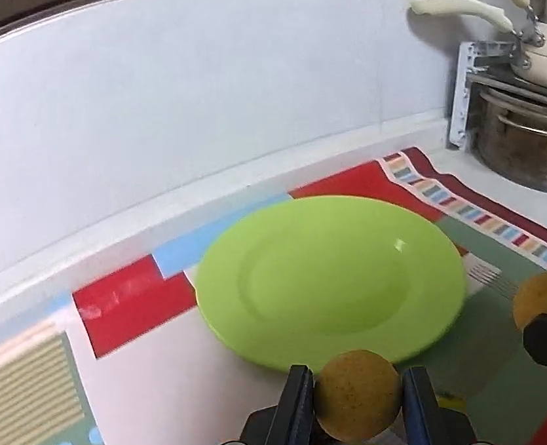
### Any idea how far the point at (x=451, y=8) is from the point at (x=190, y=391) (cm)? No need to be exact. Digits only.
47

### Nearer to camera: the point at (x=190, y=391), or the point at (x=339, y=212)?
point at (x=190, y=391)

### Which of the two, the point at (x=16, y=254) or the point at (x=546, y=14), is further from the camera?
point at (x=546, y=14)

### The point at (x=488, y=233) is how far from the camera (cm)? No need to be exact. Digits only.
37

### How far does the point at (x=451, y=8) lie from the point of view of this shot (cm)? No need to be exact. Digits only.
39

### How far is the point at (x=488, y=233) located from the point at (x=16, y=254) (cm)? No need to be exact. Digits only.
46

